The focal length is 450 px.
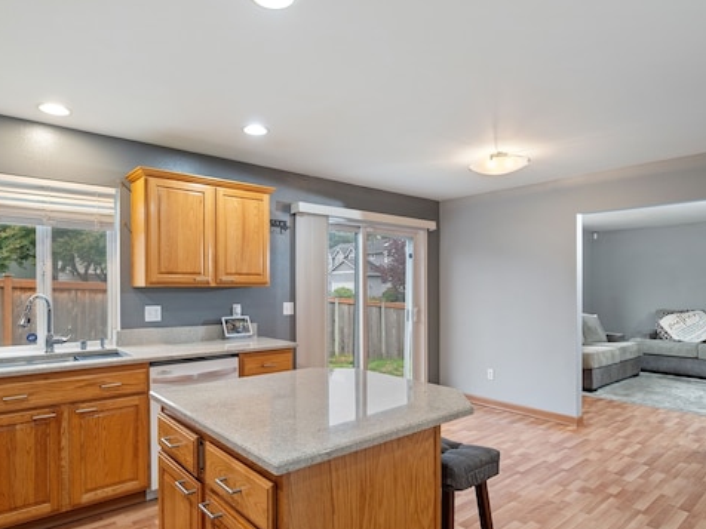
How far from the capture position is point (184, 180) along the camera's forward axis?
125 inches

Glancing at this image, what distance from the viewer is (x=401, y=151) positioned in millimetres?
3613

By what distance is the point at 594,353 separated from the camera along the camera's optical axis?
19.1ft

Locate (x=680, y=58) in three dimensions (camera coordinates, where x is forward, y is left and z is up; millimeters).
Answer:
(2153, -1496, 944)

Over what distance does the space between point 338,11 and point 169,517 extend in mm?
2069

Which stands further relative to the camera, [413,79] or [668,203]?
[668,203]

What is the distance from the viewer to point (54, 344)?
286 centimetres

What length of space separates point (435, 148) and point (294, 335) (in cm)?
203

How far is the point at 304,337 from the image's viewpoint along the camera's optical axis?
4.12 m

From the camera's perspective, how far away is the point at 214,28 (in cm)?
187

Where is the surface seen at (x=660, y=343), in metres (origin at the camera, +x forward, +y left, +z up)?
(6.89, -4.58, -1.18)

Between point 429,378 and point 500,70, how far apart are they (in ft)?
12.9

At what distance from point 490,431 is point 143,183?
3.63m

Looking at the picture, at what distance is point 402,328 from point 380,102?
322cm

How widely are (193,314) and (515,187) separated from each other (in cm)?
351

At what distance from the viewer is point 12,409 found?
227 cm

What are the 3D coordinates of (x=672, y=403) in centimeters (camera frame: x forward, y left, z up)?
(525, -363, -159)

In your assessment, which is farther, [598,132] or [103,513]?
[598,132]

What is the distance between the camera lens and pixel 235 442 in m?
1.26

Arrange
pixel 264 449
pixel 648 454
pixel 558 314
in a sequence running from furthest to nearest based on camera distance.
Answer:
pixel 558 314, pixel 648 454, pixel 264 449

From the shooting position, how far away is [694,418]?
4.67 metres

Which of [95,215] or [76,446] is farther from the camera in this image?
[95,215]

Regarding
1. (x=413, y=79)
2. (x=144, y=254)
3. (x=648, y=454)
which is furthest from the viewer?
(x=648, y=454)
